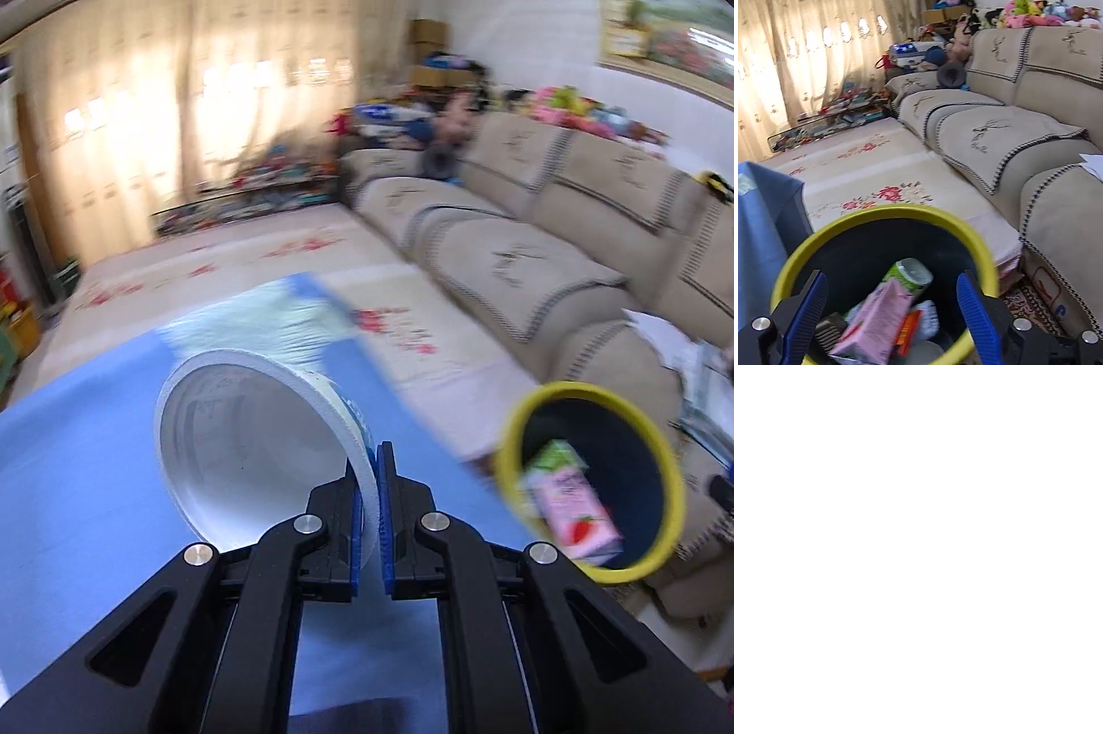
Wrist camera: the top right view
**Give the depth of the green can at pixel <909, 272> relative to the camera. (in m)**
0.31

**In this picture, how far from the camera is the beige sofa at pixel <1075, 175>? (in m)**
0.67

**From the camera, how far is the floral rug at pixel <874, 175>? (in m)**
1.47

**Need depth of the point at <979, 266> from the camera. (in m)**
0.24

